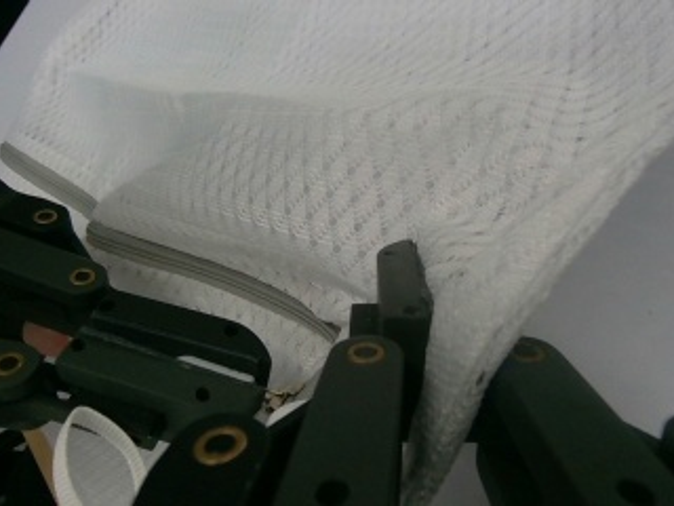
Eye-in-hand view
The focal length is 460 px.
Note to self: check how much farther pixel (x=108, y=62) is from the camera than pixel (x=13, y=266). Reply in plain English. Pixel (x=108, y=62) is farther from the camera than pixel (x=13, y=266) by 163mm.
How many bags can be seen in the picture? There is one bag.
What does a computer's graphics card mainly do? It produces the images that are shown on the screen.
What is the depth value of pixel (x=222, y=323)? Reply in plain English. From where the picture was taken, pixel (x=222, y=323) is about 93mm away.
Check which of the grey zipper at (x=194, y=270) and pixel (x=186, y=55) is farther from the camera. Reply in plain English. Between pixel (x=186, y=55) and the grey zipper at (x=194, y=270), the one that lies farther from the camera is pixel (x=186, y=55).
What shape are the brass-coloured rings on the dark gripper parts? They are round.
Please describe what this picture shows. Dark gripper parts are holding white mesh fabric with a grey zipper, against a plain pale background.
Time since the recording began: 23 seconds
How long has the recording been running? 23 seconds
